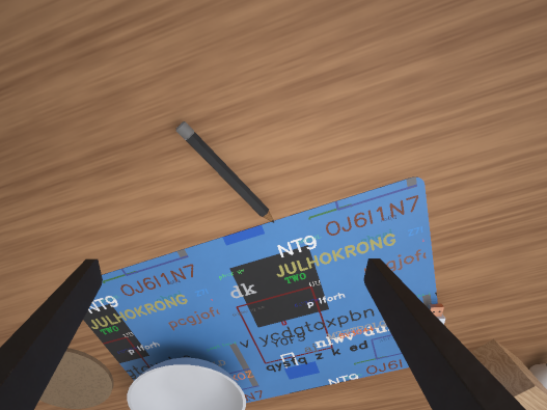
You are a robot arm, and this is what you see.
1. Which way should you move, and how far in each direction, so you point directly at the block?
A) left 10 in and up 8 in B) right 10 in and down 8 in C) right 10 in and up 8 in D) left 10 in and down 8 in
B)
2. How far in front of the end effector tip, along its axis, is the pencil?
A) 5 in B) 12 in C) 8 in
A)
3. Compute the distance between the fingertips and the coaster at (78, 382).
A) 3 in B) 7 in C) 13 in D) 26 in
C)
4. Distance from the end of the fingers to the bowl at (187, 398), please.
A) 13 in B) 42 in C) 77 in D) 23 in
A)
5. how much left or right till im lined up with the surface at (517, 346)
A) left 12 in B) right 12 in
B)
